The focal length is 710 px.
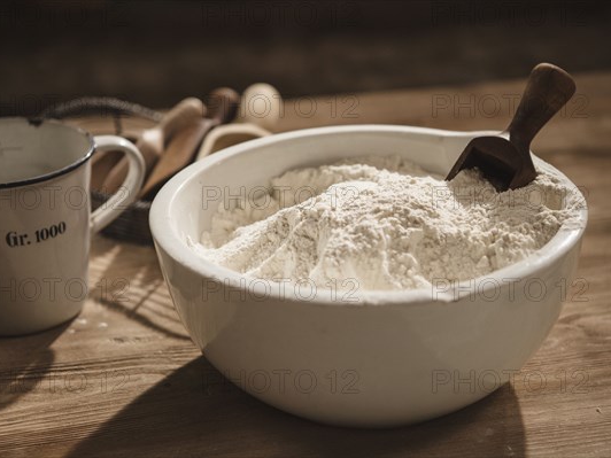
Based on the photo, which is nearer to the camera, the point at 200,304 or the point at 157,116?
the point at 200,304

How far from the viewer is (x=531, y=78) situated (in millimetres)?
588

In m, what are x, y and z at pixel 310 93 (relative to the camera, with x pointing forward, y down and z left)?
(2.23, -0.43, -0.02)

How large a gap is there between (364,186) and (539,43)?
237cm

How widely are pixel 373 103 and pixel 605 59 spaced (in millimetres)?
1558

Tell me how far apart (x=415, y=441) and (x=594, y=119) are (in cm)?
79

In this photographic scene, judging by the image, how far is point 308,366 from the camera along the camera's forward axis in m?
0.46

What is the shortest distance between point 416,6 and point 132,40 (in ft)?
3.80

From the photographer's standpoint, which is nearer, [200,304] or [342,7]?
[200,304]

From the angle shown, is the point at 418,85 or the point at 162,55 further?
the point at 162,55

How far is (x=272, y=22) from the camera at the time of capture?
2900 mm

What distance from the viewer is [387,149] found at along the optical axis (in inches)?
27.0

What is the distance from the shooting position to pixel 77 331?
0.68m

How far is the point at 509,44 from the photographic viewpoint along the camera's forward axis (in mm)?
2699

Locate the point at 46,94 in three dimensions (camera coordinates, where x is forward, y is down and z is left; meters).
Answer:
(2.26, -0.43, 0.82)

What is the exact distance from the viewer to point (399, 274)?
1.58ft

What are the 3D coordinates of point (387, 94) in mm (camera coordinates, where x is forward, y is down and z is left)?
(1266, -240, -147)

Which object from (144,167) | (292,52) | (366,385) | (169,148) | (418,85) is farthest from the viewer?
(292,52)

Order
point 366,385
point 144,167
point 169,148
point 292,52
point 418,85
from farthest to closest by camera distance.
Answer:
1. point 292,52
2. point 418,85
3. point 169,148
4. point 144,167
5. point 366,385

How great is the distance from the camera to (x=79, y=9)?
2726 millimetres

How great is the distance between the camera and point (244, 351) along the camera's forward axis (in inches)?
18.8

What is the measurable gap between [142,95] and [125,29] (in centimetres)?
81

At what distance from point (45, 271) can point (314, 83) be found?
175cm
